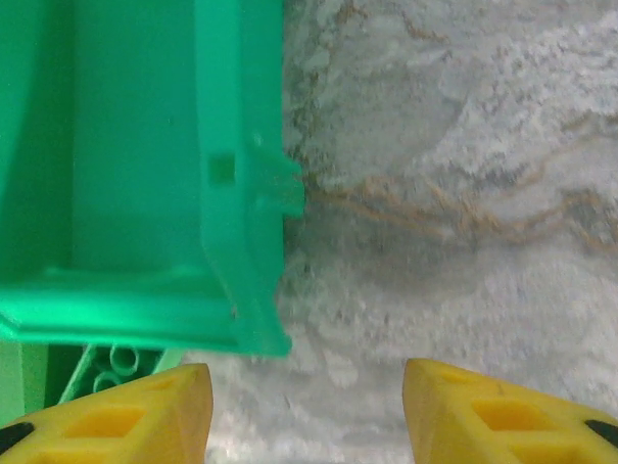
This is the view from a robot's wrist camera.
Operator: The green lego near column 113, row 367 is less than 300 millimeters from camera, true? (yes/no)
Robot: yes
Operator: The spot at column 101, row 422 is how far from the camera? I need it in mm.
Robot: about 71 millimeters
Operator: Estimate how far from the lens the green bin near column 129, row 137 is. I need it in mm.
Robot: about 172 millimeters
Operator: Please tell me the depth of the spot at column 29, row 6 as seen from the camera. I need it in mm.
Robot: about 139 millimeters
Operator: Measure how far the green bin near column 129, row 137 and the green lego near column 113, row 367 are from each other. I need it in mm.
Robot: about 97 millimeters
Operator: Where along the depth axis is the spot at column 508, row 157, counting from the camera? I need it in mm.
Robot: about 147 millimeters
Operator: The spot at column 101, row 422 from the spot at column 596, row 245, distance? I need it in mm.
Robot: about 158 millimeters
Operator: What's the z-distance of the spot at column 435, row 227 from the camera? I need it in mm.
Robot: about 153 millimeters
